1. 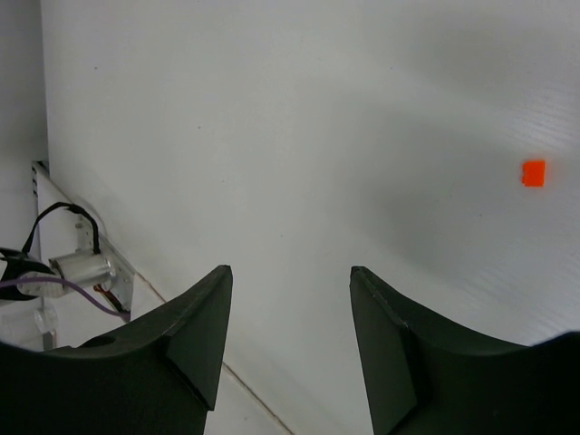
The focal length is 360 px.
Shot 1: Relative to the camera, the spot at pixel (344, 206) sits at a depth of 31.4 centimeters.
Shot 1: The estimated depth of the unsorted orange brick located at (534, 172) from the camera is 22.0 centimeters.
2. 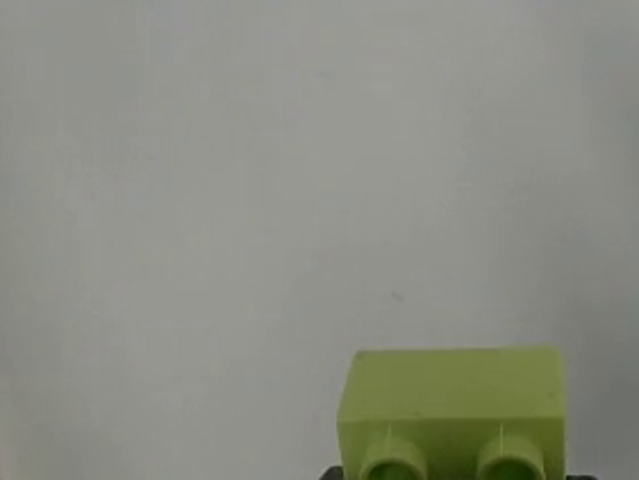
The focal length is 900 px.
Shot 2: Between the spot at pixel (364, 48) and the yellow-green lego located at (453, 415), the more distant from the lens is the spot at pixel (364, 48).
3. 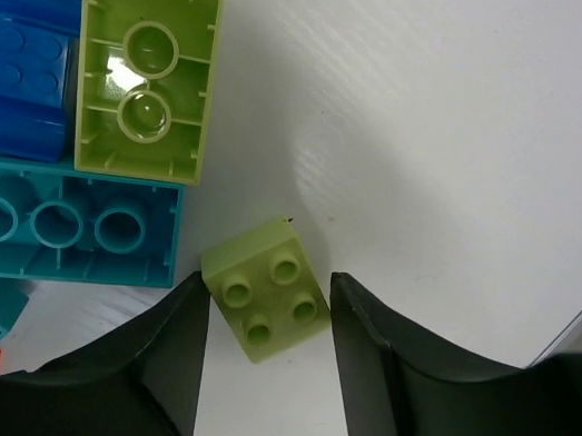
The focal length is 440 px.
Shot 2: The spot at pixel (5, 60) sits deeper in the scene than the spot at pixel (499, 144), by 14.3 centimeters.
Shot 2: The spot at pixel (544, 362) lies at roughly 12.8 centimeters from the camera.
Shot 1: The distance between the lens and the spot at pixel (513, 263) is 24.1 centimeters.
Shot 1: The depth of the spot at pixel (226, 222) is 41.9 centimeters.
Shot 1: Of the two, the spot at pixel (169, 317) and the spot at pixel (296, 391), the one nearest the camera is the spot at pixel (169, 317).
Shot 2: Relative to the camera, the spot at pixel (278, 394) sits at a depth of 37.6 centimeters.
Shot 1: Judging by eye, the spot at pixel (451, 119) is 24.6 centimeters from the camera.
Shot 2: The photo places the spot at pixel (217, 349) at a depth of 39.5 centimeters.
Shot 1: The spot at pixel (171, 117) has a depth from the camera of 44.2 centimeters.
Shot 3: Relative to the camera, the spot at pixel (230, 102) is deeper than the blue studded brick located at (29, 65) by 3.1 centimeters.
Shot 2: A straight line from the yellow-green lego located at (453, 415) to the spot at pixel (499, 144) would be 23.7 centimeters long.
